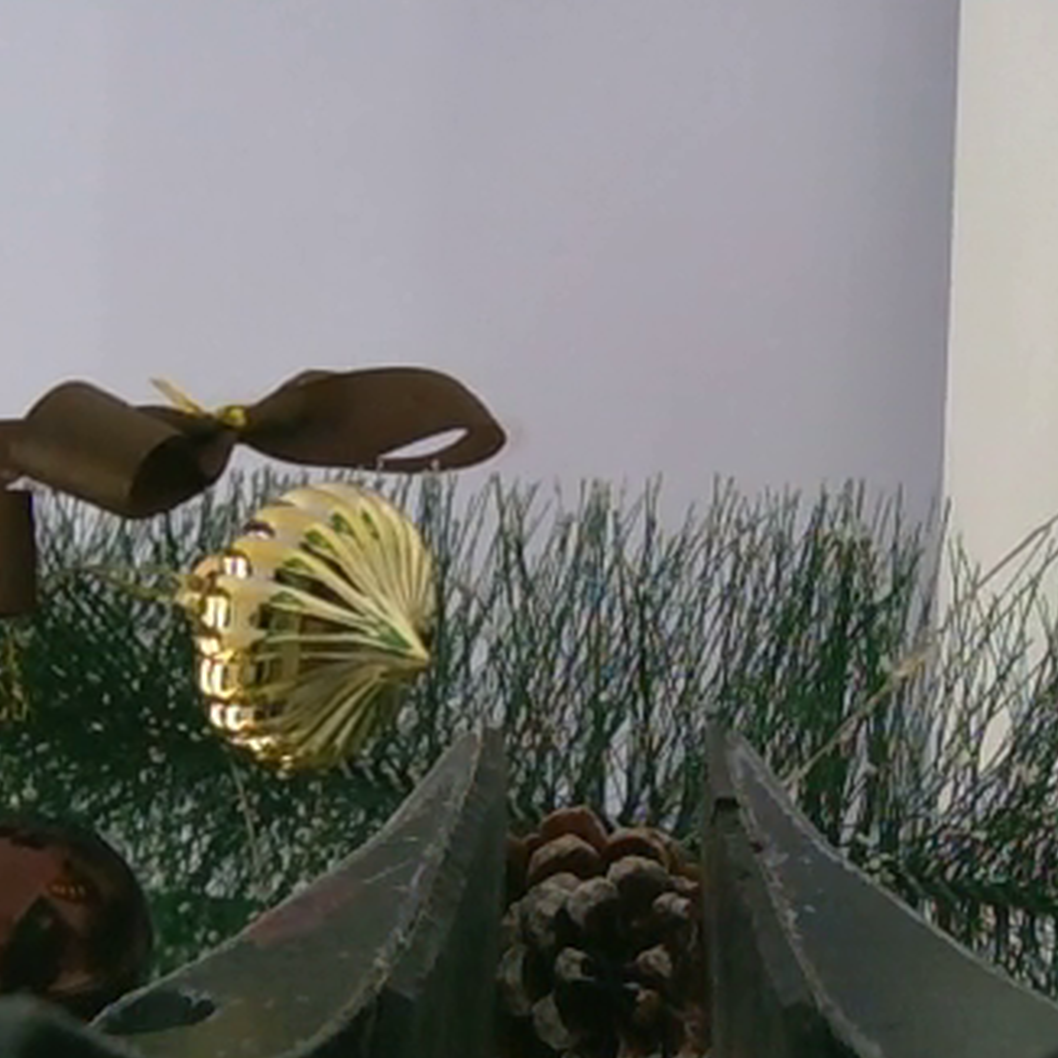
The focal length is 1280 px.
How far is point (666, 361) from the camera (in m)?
0.718
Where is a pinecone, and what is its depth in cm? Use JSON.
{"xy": [605, 978], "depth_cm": 12.3}
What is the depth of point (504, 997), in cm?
12.1
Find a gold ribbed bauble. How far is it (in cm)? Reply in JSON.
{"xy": [316, 605], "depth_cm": 18.6}
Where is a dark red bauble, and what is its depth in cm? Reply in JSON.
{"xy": [14, 907], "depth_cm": 19.2}
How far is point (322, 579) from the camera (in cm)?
18.6
